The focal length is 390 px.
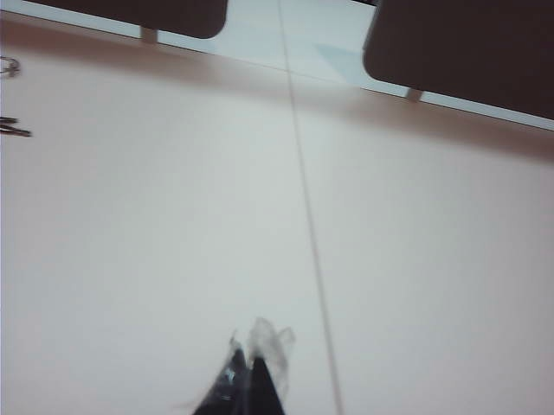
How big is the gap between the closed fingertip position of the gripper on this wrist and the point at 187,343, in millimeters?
139

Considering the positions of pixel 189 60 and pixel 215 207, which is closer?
pixel 215 207

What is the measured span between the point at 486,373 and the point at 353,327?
88 mm

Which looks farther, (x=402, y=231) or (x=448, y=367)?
(x=402, y=231)

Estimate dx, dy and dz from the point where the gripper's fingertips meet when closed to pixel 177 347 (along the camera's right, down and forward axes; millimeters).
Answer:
(-50, 39, 123)

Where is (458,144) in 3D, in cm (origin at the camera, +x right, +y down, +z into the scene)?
(23.1, -8.5, 52.4)

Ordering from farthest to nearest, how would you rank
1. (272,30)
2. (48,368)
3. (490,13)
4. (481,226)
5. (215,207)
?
(272,30) > (490,13) > (481,226) > (215,207) > (48,368)

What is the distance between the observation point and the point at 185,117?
1.367ft

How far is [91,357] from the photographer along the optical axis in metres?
0.204

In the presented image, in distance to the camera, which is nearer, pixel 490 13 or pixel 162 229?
pixel 162 229

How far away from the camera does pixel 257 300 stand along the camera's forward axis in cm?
25.4

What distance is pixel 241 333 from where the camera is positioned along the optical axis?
9.18 inches

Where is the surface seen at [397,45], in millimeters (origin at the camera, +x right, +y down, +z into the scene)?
(160, -231, 558)

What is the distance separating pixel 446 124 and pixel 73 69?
49.0 centimetres

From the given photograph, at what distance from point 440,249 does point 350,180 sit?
108 mm

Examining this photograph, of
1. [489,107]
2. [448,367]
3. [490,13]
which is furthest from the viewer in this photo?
[489,107]

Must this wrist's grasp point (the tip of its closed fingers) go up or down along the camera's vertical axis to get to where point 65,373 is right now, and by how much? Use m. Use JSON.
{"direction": "down", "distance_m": 0.043}

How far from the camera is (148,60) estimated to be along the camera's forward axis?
507 mm

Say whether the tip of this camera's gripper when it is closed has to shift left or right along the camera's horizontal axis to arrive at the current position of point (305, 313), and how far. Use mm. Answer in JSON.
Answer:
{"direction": "right", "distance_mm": 23}

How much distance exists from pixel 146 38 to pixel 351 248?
0.439 m

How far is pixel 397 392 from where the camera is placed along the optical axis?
8.96 inches

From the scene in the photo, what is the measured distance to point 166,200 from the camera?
30.9 centimetres

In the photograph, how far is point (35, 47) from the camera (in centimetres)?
46.2

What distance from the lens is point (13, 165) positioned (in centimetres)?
30.0

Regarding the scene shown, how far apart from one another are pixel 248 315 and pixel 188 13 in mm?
443

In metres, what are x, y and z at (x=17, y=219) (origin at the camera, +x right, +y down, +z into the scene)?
(-0.177, 0.007, 0.262)

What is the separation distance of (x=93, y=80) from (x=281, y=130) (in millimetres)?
211
